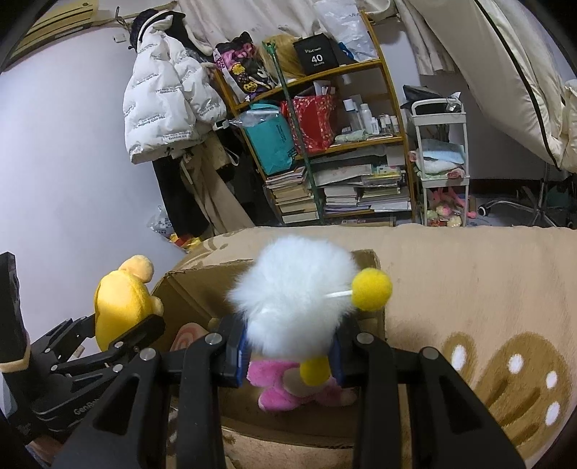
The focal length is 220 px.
the white fluffy toy depth estimate	8.0 cm.
nearer the camera, point [321, 60] or point [471, 296]	Point [471, 296].
pink plush position in the image	[278, 386]
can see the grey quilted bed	No.
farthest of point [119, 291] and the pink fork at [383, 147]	Can't see any pink fork.
true distance point [161, 75] to point [308, 403]	104.6 cm.
